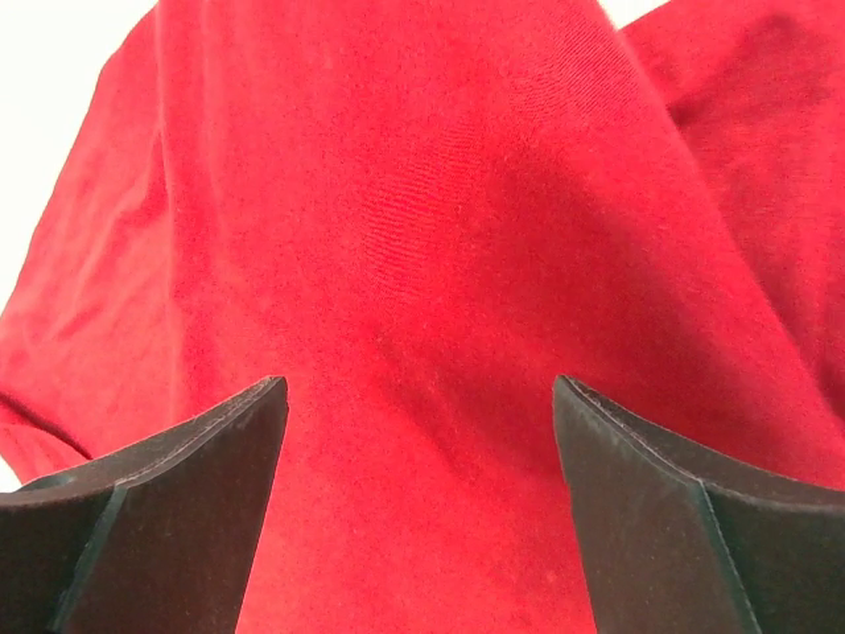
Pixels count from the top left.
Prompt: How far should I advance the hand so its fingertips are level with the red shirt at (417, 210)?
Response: Roughly 51 mm ahead of the tips.

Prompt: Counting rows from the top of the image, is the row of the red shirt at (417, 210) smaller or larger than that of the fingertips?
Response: The row number is smaller for the red shirt at (417, 210).

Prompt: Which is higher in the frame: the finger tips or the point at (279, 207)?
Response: In the frame, the point at (279, 207) appears higher than the finger tips.

